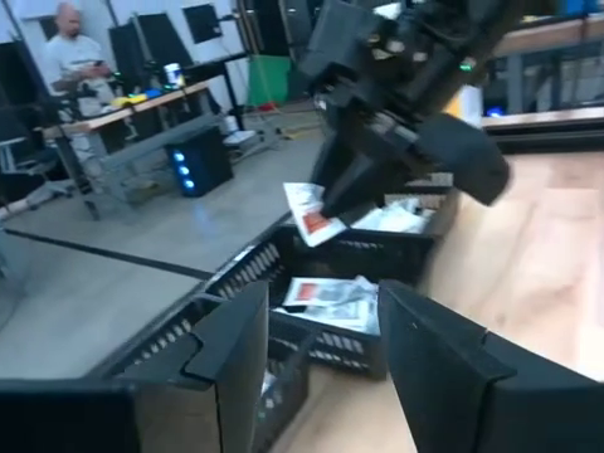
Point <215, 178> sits 348 centimetres from the camera.
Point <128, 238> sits 285 centimetres from the camera.
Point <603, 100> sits 270 centimetres from the camera.
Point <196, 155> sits 330 centimetres from the camera.
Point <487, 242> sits 38 centimetres from the camera.
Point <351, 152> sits 30 centimetres from the camera.
